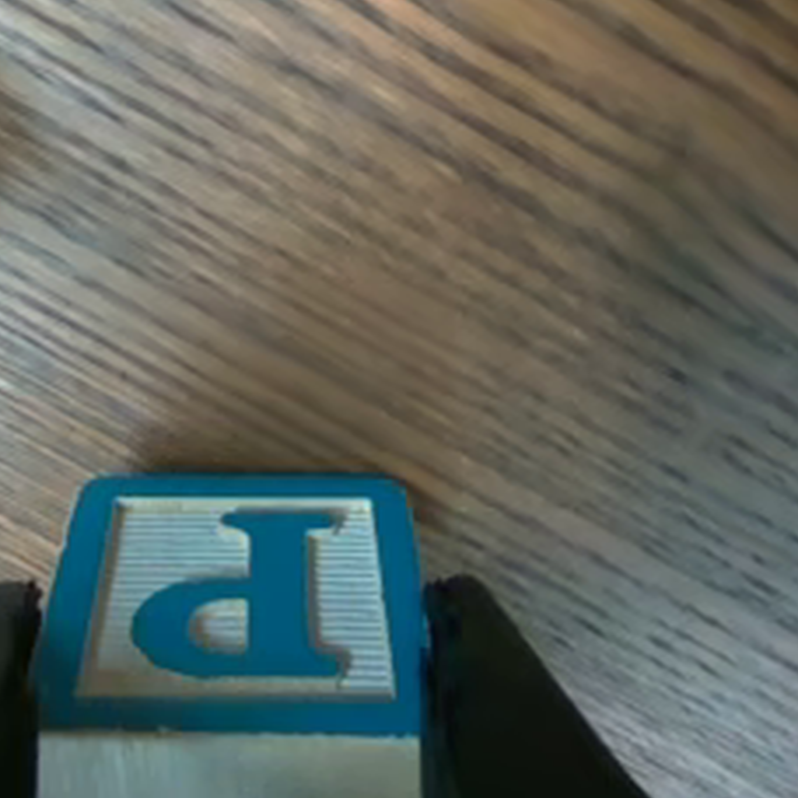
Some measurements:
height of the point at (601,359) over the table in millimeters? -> 0mm
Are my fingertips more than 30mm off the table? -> nope
